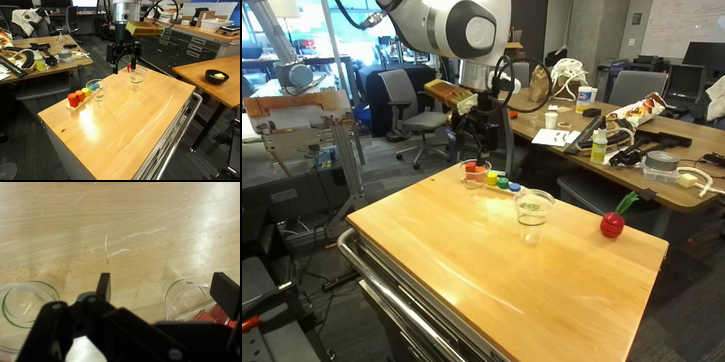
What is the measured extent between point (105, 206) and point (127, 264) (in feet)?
0.350

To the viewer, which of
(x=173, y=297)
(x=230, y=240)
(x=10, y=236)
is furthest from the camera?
(x=230, y=240)

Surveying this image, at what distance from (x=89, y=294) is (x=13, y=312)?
232mm

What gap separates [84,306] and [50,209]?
9.47 inches

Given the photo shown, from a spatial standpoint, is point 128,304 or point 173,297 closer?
point 173,297

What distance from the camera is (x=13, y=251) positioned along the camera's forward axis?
0.316 meters

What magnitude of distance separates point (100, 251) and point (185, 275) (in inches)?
6.68

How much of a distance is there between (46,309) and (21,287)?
0.488ft

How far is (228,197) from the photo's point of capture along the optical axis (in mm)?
307

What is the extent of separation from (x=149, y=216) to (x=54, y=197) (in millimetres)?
157

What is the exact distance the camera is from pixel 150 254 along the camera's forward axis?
0.332 meters

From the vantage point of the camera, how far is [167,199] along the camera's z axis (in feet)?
0.996

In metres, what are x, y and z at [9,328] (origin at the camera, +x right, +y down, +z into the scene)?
(-0.155, 0.079, 0.271)

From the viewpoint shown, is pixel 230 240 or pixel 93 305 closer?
pixel 93 305

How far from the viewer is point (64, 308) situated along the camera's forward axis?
0.349ft

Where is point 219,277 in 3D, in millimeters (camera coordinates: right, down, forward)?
(84, 5, 149)

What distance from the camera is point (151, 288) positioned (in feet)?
1.157

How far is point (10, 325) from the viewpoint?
0.274 meters

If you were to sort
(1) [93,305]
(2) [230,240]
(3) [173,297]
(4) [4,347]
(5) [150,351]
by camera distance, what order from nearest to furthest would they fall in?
(5) [150,351] → (1) [93,305] → (4) [4,347] → (3) [173,297] → (2) [230,240]

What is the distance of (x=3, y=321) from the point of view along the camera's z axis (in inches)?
10.50

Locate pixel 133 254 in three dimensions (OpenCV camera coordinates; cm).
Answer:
(2.4, -3.1, 33.1)

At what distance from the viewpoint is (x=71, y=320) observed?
10.7 cm

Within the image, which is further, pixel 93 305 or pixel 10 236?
pixel 10 236
